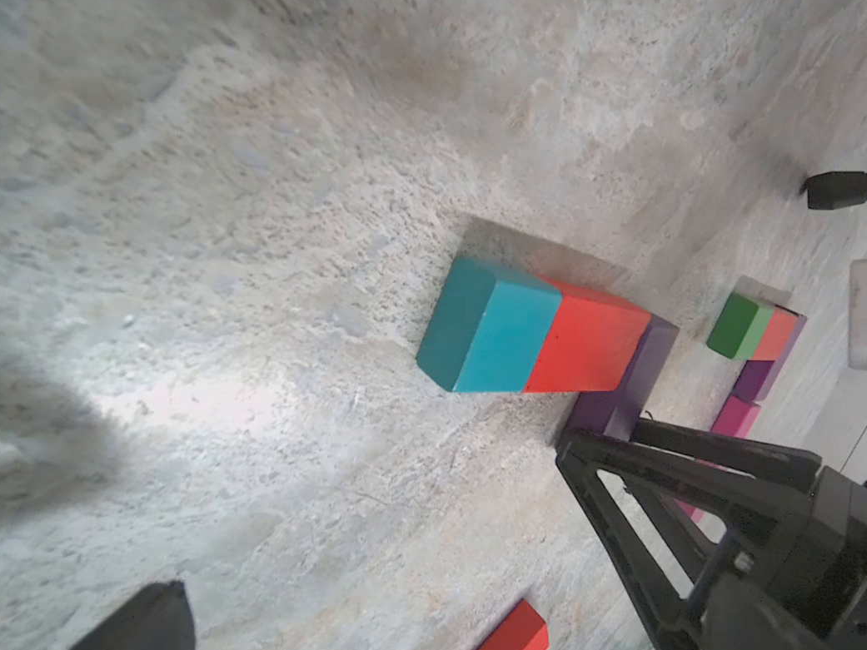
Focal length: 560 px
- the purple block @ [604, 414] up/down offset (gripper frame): 4.2 centimetres down
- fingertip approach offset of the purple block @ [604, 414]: 9.9 centimetres
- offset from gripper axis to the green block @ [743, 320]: 14.7 centimetres right; 5.2 centimetres down
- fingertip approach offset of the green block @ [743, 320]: 18.1 centimetres
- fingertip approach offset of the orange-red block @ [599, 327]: 8.3 centimetres
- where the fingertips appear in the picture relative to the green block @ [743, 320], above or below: below
